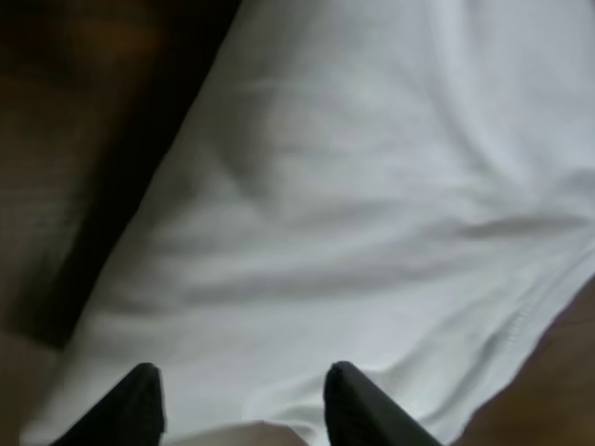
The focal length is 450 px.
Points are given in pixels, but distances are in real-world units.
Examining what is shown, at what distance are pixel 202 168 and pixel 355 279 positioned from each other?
77 millimetres

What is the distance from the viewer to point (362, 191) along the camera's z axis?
0.528 feet

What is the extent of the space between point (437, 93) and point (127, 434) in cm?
14.7

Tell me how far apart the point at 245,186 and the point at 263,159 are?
0.033ft

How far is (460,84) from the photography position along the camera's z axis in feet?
0.56

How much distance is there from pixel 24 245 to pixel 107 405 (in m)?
0.10

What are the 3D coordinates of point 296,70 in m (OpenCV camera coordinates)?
(0.000, -0.045, 0.133)

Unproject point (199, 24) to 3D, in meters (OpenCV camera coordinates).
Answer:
(-0.031, -0.064, 0.142)

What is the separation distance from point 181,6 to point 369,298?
4.99 inches

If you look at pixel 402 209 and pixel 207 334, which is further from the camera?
pixel 402 209

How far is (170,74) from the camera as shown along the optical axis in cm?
14.3

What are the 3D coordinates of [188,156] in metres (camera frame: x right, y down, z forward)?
(-0.033, -0.020, 0.134)

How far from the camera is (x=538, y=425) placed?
0.37 meters

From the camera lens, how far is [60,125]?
0.440 ft

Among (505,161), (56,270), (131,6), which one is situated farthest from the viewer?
(505,161)

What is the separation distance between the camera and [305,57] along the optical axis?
13.3cm

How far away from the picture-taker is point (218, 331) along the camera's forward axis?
15.4 centimetres

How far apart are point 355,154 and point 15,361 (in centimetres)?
14.6

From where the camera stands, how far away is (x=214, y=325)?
0.500ft

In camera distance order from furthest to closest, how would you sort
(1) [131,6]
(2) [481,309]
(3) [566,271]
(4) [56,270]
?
(3) [566,271] → (2) [481,309] → (4) [56,270] → (1) [131,6]

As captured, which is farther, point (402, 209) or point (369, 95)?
point (402, 209)

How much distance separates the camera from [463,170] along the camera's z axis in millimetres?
186

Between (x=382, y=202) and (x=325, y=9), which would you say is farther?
(x=382, y=202)
